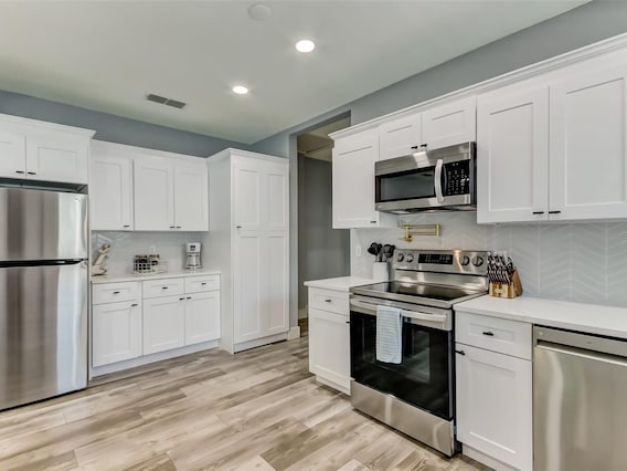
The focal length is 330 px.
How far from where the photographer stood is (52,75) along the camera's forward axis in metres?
2.95

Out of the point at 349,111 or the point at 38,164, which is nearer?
the point at 38,164

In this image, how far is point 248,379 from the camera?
318 centimetres

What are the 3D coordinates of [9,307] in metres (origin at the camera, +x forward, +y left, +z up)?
(2.64, 2.46, -0.58)

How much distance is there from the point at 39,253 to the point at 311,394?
2613mm

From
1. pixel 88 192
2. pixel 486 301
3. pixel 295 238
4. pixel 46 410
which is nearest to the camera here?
pixel 486 301

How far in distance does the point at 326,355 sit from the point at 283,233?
1.84 metres

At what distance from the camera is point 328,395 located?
113 inches

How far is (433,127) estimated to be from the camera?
2.49 meters

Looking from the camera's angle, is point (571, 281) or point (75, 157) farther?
point (75, 157)

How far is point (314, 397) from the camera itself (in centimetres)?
282

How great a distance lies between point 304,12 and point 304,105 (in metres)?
1.51

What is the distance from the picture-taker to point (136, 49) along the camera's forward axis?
100 inches

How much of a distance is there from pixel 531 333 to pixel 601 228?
0.87m

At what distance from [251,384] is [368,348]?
4.15ft

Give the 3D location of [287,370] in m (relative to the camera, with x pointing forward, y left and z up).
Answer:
(3.39, 0.27, -1.39)

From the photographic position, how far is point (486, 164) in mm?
2221

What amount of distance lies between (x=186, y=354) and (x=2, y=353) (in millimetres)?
1683

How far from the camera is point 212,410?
2613mm

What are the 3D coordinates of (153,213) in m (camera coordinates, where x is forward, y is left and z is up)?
(3.90, 1.90, 0.26)

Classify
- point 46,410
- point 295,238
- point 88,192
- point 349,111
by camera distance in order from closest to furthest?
point 46,410, point 88,192, point 349,111, point 295,238

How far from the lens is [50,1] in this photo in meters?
2.04
